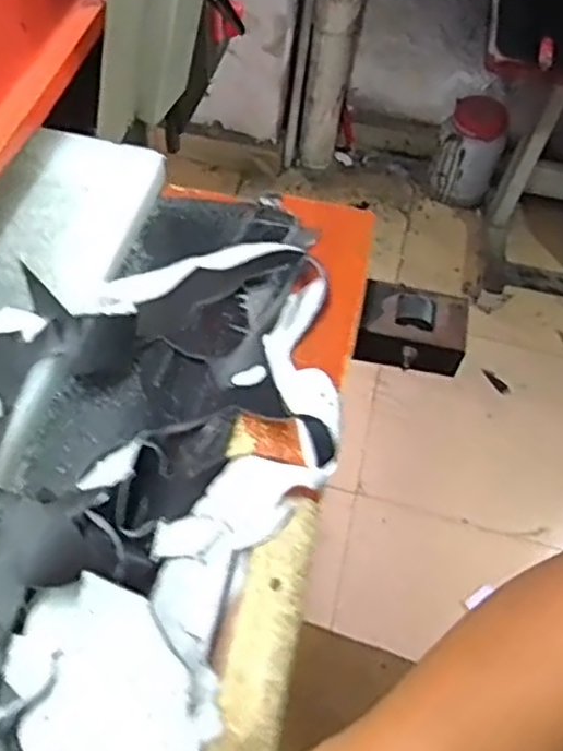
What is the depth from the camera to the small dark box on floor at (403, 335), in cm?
70.0
